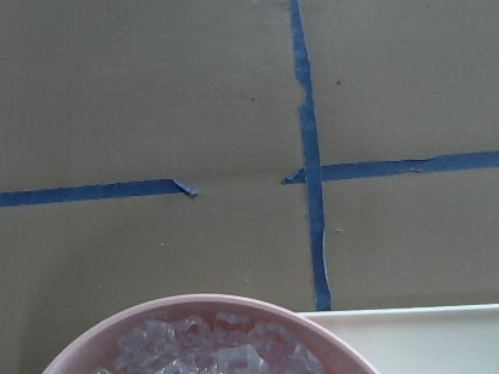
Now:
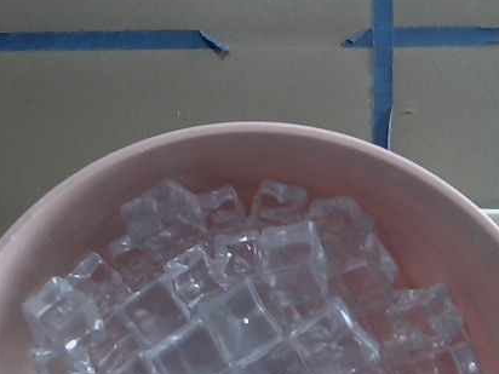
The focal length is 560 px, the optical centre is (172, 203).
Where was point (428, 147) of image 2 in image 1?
[354, 257]
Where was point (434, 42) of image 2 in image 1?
[353, 175]
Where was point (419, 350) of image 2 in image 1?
out of view
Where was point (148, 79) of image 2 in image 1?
[137, 219]
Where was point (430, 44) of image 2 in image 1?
[350, 176]
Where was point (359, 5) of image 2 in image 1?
[292, 150]
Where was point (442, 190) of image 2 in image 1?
[324, 332]
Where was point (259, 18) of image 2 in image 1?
[218, 166]
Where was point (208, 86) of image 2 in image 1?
[183, 221]
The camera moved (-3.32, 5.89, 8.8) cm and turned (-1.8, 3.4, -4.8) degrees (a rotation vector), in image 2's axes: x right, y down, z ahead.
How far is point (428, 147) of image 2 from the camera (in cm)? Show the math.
Match in image 1: (354, 257)
Lens distortion: small
With the camera's turn undone = (354, 257) rotated by (1.8, -3.4, 4.8) degrees = (313, 252)
Shift in x = 313 - 428 = -115 px
Pixels from centre = 313 - 172 = 141 px
Depth = (focal length * move right - pixels from centre * move ahead) / shift = (560 * (-3.32) - 141 * 8.8) / (-115) = (-1859.2 - 1240.8) / (-115) = -3100 / (-115) = 27.0 cm
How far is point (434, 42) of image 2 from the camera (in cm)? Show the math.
Match in image 1: (353, 175)
Lens distortion: small
With the camera's turn undone = (353, 175) rotated by (1.8, -3.4, 4.8) degrees = (320, 172)
Shift in y = 172 - 42 = 130 px
Pixels from centre = 172 - 203 = -31 px
Depth = (focal length * move down - pixels from centre * move ahead) / shift = (560 * 5.89 - (-31) * 8.8) / 130 = (3298.4 - (-272.8)) / 130 = 3571.2 / 130 = 27.5 cm
